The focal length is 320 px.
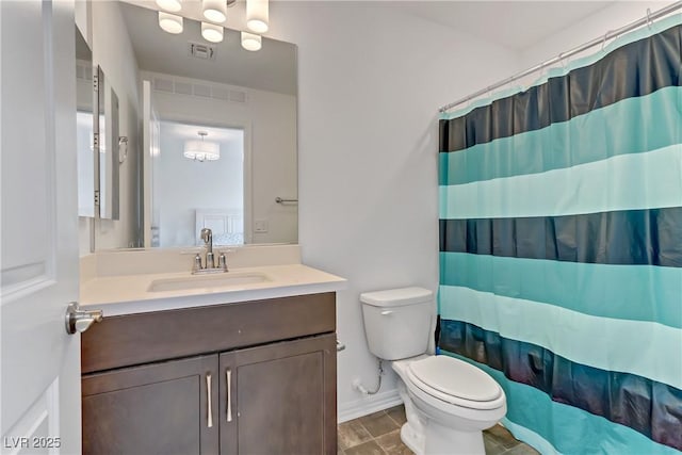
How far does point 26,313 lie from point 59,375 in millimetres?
206

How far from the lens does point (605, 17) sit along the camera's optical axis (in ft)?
6.27

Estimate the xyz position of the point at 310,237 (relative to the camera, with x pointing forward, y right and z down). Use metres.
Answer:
(1.73, -0.16, 0.05)

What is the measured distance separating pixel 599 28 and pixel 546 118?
1.04 m

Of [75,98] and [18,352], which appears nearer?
[18,352]

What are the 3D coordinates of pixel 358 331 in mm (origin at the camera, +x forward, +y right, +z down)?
(1860, 101, 601)

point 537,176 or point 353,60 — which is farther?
point 353,60

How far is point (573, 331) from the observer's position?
1365 mm

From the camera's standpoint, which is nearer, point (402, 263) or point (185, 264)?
point (185, 264)

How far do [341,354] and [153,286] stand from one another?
3.41 feet

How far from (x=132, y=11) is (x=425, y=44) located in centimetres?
160

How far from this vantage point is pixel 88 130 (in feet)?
3.79

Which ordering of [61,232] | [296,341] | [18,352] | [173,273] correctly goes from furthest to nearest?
[173,273] → [296,341] → [61,232] → [18,352]

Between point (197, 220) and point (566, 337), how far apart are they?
1.74 m

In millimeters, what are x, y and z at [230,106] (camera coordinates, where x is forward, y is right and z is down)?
(1631, -557, -613)

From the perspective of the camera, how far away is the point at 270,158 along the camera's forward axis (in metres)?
1.70

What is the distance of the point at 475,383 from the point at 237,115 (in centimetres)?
171

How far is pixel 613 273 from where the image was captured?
1.24 meters

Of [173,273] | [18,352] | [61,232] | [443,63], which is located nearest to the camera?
[18,352]

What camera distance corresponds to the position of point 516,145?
1607 mm

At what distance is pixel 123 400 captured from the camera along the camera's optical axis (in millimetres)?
966

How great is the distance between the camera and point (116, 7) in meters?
1.40

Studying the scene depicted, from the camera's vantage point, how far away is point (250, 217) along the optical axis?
1.67 m
